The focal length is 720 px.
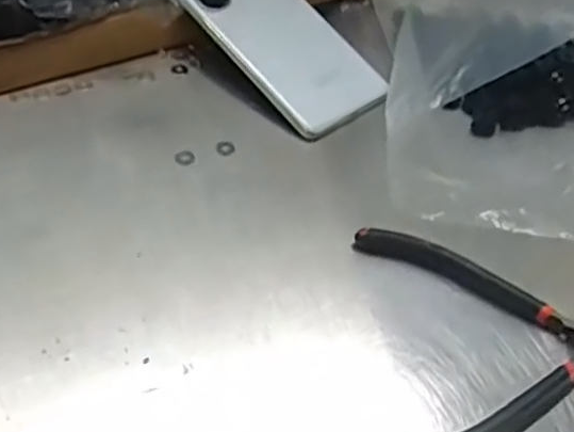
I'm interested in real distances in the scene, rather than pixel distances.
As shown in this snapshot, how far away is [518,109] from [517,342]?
17.8 centimetres

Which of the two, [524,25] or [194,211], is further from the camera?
[524,25]

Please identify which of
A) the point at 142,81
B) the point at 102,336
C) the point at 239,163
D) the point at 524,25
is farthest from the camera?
the point at 524,25

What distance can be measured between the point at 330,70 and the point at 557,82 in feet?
0.489

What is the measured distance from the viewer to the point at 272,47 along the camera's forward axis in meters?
0.468

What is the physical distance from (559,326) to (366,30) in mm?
266

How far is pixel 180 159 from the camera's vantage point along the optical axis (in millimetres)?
420

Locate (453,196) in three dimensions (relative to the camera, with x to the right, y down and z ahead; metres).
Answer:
(0.090, -0.010, 0.393)

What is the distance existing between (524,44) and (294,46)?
0.180 meters

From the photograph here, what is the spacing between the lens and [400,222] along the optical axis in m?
0.383

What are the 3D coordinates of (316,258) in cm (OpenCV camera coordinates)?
(1.5, 2.2, 37.6)

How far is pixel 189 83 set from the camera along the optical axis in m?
0.469

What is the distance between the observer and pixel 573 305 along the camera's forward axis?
361 mm

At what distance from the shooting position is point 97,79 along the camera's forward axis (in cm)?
46.4

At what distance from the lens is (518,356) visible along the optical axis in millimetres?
348

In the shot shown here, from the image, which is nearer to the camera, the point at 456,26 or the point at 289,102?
the point at 289,102

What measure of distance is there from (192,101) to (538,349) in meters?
0.250

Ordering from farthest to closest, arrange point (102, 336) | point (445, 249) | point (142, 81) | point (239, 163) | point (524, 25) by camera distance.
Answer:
point (524, 25) > point (142, 81) > point (239, 163) > point (445, 249) > point (102, 336)

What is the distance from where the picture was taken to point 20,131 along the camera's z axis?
427mm

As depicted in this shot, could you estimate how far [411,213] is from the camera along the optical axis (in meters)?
0.384

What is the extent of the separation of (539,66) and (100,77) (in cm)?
29.3

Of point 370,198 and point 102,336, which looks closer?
point 102,336

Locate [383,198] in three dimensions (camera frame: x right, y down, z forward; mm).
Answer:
(53, -9, 399)
